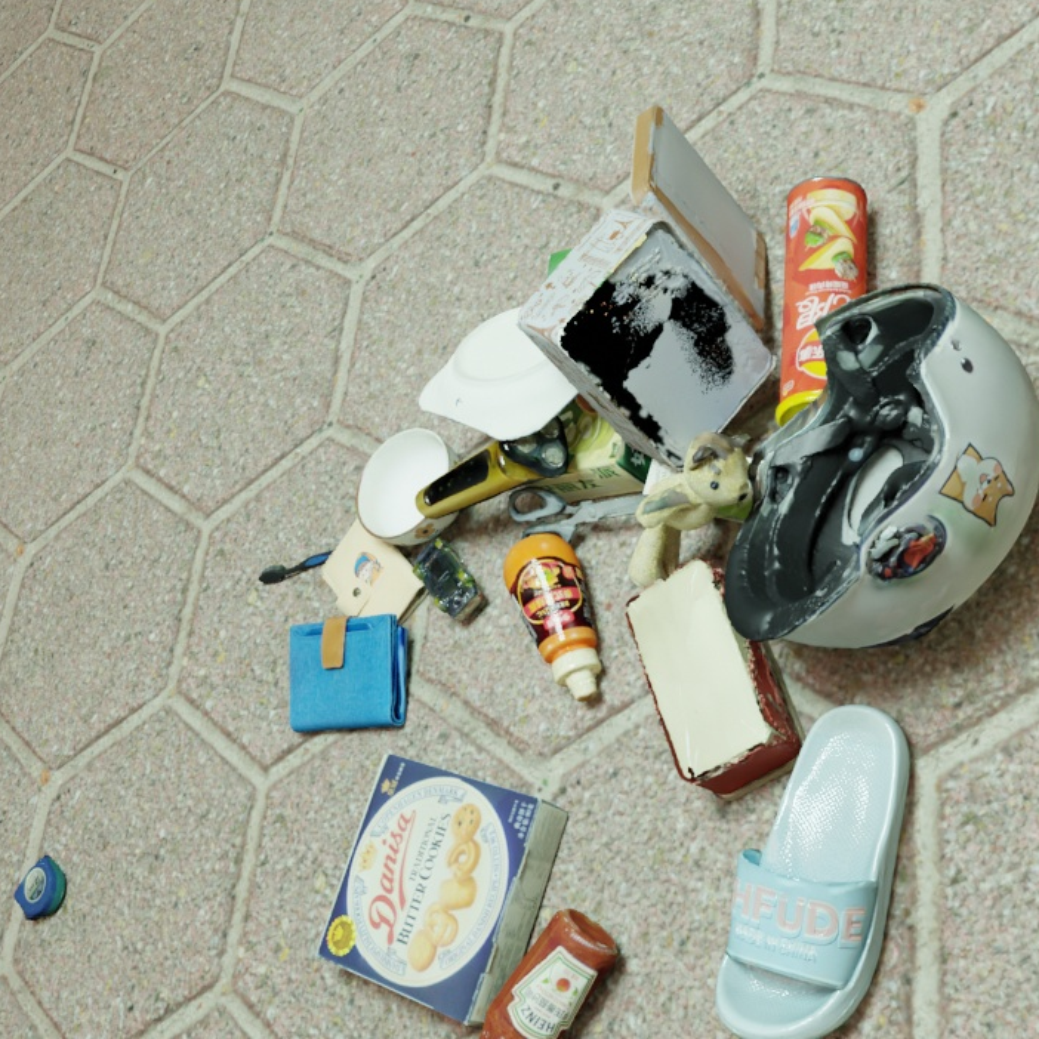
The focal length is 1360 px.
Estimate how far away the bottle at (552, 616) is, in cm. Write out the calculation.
Edge pixels: (521, 539), (598, 691)
Physical size across the view: about 14.5 cm
Size in pixels = sqrt((598 - 521)^2 + (691 - 539)^2) = 170 px
Distance = focal length * physical size / size in pixels = 1360 * 14.5 / 170 = 116.0 cm
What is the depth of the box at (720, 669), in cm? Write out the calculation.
Edge pixels: (676, 569), (751, 786)
Physical size across the view: about 17.5 cm
Size in pixels = sqrt((751 - 676)^2 + (786 - 569)^2) = 230 px
Distance = focal length * physical size / size in pixels = 1360 * 17.5 / 230 = 103.5 cm
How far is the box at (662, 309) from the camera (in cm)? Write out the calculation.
Edge pixels: (655, 108), (678, 466)
Physical size across the view: about 29.2 cm
Size in pixels = sqrt((678 - 655)^2 + (466 - 108)^2) = 359 px
Distance = focal length * physical size / size in pixels = 1360 * 29.2 / 359 = 110.6 cm
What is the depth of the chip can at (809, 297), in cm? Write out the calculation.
Edge pixels: (823, 177), (810, 403)
Physical size across the view: about 18.6 cm
Size in pixels = sqrt((823 - 810)^2 + (403 - 177)^2) = 226 px
Distance = focal length * physical size / size in pixels = 1360 * 18.6 / 226 = 111.9 cm
